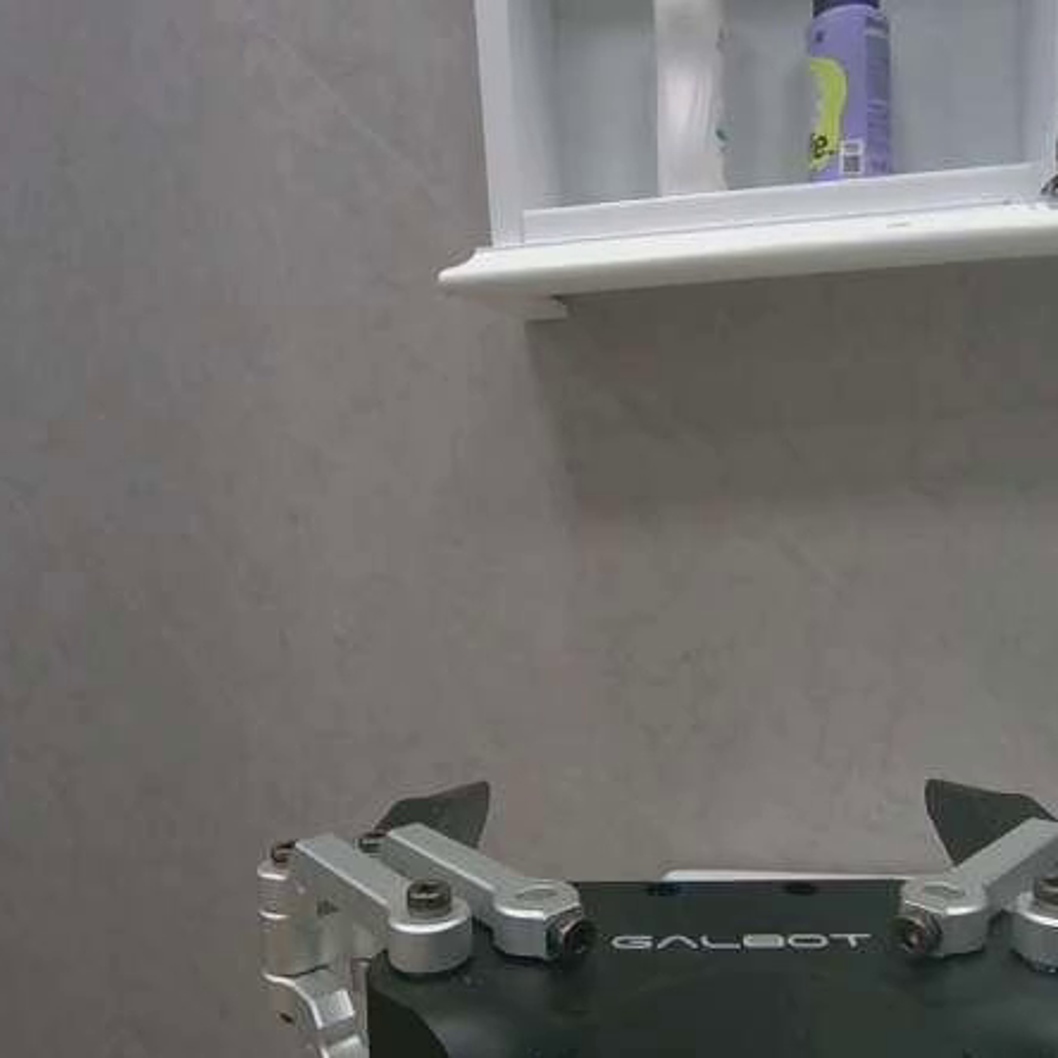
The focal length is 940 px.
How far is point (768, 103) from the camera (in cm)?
53.3
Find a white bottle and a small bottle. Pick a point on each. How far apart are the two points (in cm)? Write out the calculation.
White bottle: at (682, 153), depth: about 48.1 cm
Small bottle: at (839, 94), depth: about 46.9 cm
Offset across the image: about 8.3 cm
Depth offset = 48.1 - 46.9 = 1.2 cm
Distance = sqrt(offset across the image^2 + depth offset^2) = sqrt(8.3^2 + 1.2^2) = 8.4 cm
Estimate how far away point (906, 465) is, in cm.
55.2
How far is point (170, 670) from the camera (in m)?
0.665
